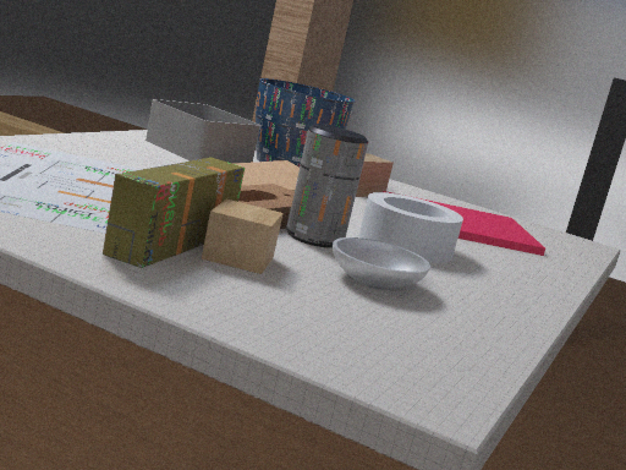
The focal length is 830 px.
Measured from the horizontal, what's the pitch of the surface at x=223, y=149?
90 deg
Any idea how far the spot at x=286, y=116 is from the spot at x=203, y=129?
0.136 m
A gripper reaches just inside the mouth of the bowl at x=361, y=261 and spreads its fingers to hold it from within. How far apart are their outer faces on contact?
0.090 m
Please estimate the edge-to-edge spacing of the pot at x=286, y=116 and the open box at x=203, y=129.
0.018 m
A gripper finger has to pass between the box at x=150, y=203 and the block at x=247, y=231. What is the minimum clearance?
0.006 m
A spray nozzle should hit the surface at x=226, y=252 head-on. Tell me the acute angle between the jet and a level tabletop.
0 deg
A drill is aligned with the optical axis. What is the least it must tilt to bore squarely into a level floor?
75 deg
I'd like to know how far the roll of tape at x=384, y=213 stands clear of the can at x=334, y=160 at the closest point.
0.034 m
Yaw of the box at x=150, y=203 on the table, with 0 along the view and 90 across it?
18 deg
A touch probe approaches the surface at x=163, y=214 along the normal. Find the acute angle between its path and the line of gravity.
90 deg
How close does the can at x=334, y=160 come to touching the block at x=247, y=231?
0.080 m
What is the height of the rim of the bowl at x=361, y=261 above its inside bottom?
0.025 m
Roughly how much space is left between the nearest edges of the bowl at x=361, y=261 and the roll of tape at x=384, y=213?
0.072 m
